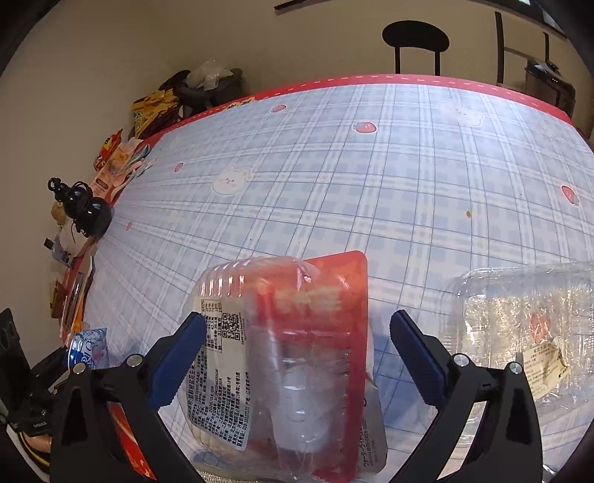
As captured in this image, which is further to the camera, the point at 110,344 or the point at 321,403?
the point at 110,344

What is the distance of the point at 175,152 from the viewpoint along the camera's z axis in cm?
44.1

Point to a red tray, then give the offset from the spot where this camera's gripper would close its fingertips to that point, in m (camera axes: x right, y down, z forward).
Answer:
(286, 353), offset (-0.005, 0.011, -0.035)

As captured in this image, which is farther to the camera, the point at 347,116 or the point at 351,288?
the point at 347,116

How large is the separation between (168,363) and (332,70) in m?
1.238

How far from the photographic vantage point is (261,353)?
9.4cm

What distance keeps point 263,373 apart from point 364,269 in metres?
0.069

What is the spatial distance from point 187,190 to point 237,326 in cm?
29.5

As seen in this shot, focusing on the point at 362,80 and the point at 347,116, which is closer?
the point at 347,116

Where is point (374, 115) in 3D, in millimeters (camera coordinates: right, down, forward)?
(99, -167, 244)

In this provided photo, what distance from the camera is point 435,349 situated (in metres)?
0.072

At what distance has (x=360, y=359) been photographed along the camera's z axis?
9.2 cm

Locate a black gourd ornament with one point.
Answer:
[85, 208]

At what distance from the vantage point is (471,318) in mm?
114

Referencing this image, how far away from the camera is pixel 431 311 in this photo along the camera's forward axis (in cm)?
13.1

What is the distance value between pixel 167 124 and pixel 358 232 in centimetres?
96.5

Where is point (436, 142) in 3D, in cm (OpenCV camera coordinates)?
(14.9, -11.1, 19.0)

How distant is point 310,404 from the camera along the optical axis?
8.6 centimetres

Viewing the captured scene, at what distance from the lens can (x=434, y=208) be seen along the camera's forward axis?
162 millimetres
